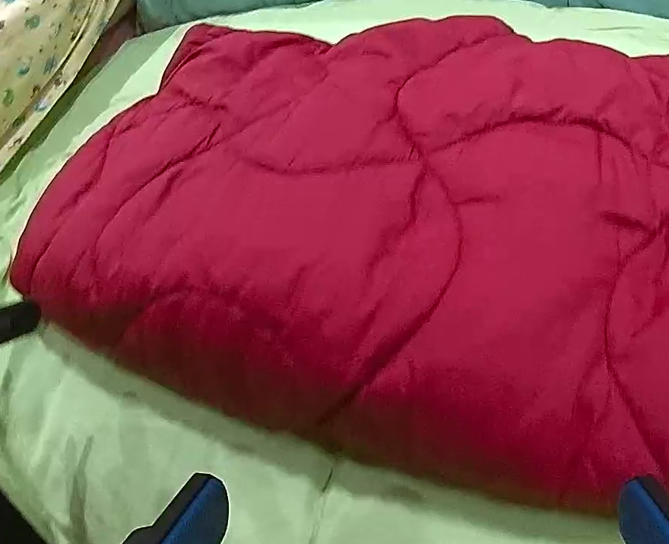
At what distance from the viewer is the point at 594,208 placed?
0.581 feet

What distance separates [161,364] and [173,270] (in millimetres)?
56

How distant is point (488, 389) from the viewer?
14.8 centimetres

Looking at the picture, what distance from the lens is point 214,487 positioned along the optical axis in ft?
0.34

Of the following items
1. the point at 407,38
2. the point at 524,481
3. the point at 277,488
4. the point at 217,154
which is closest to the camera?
the point at 524,481

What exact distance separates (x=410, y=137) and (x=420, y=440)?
0.15m

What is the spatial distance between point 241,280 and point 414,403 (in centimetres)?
8.8

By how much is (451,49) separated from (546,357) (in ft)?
0.76

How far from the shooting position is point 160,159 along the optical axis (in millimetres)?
285

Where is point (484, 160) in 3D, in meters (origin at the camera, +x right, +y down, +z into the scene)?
(0.067, -0.053, 0.205)

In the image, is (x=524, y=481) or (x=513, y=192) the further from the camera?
(x=513, y=192)

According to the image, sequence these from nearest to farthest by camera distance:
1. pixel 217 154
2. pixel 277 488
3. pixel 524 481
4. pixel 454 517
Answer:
1. pixel 524 481
2. pixel 454 517
3. pixel 277 488
4. pixel 217 154

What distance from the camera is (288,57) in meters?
0.36

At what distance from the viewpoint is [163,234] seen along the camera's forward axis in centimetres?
23.0

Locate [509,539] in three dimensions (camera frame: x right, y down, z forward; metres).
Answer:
(0.070, 0.109, 0.160)

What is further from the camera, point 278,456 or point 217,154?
point 217,154

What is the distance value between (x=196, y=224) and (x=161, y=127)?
13.6cm

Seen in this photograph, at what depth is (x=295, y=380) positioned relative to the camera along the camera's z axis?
0.607 feet

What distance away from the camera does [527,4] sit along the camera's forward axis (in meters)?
0.50

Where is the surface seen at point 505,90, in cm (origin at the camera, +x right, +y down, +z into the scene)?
(8.9, -10.4, 23.4)

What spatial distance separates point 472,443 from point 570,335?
52mm

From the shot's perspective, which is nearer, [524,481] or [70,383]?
[524,481]

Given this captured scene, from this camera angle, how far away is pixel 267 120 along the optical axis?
0.28 meters
